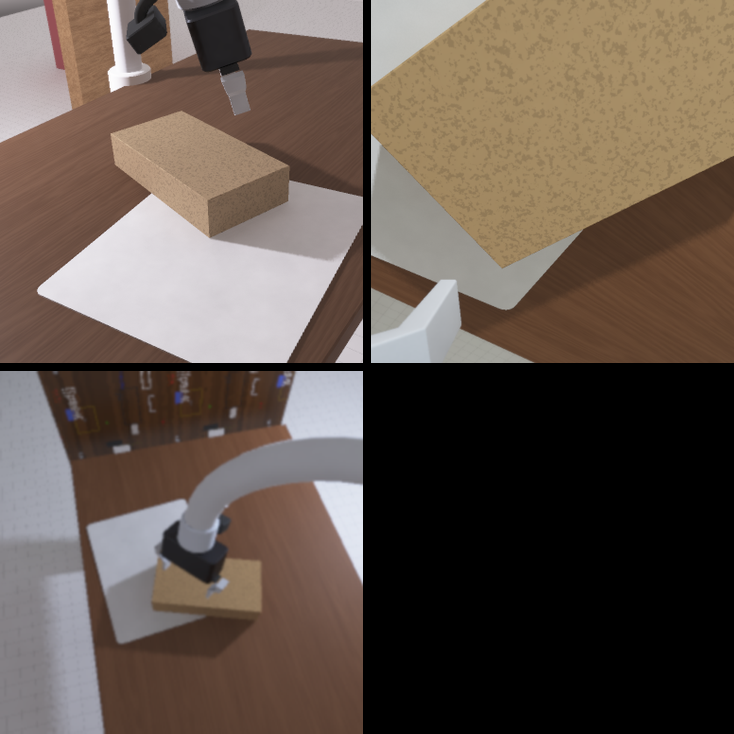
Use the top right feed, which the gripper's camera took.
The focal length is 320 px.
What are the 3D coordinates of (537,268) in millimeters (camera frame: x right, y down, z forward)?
(-12, 75, 277)

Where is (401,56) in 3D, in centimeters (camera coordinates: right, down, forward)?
(-8.8, -7.3, 19.7)

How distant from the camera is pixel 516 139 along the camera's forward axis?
16.5 centimetres

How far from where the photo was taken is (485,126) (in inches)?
6.37

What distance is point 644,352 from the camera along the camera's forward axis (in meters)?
0.336

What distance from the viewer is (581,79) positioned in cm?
14.9

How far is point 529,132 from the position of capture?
163 mm

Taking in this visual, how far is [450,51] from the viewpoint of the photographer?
5.74 inches

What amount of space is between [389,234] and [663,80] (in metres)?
0.230

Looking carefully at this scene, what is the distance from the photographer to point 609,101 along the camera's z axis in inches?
6.06

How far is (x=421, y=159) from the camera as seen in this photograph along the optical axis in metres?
0.171

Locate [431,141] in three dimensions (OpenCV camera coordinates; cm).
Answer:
(-6.0, -2.0, 16.6)

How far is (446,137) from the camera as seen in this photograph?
16.5 centimetres
